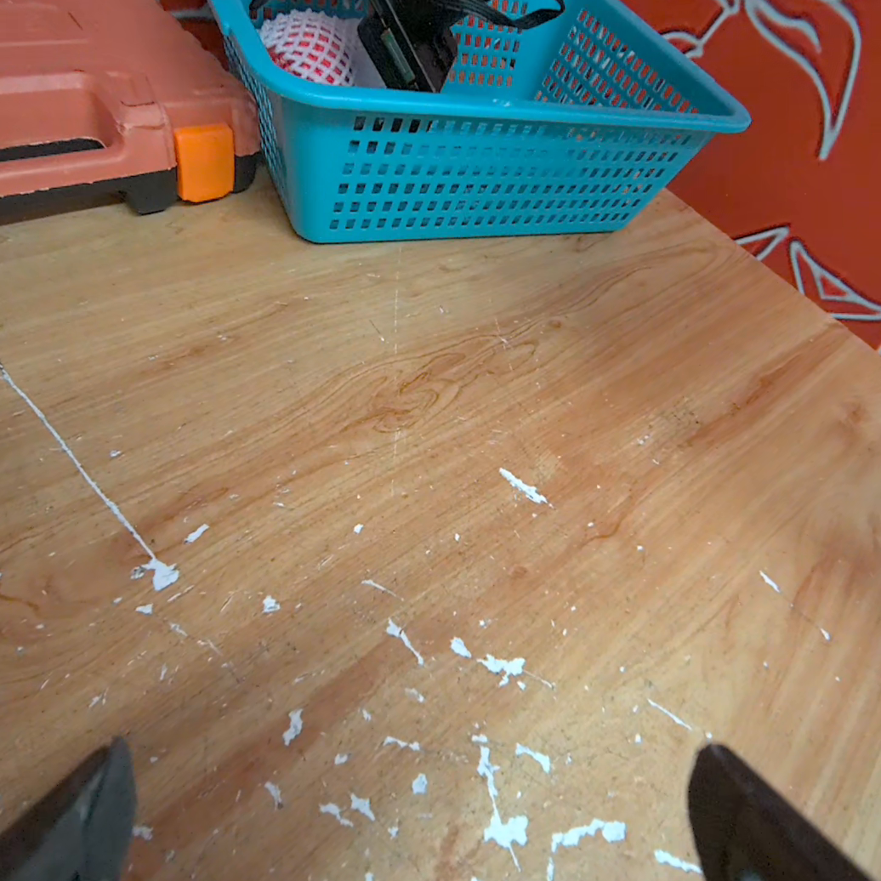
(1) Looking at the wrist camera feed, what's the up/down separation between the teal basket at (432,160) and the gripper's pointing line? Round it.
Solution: Shift 8 cm up to line up.
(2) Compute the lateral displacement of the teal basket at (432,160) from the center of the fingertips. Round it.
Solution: Approximately 1 cm to the right.
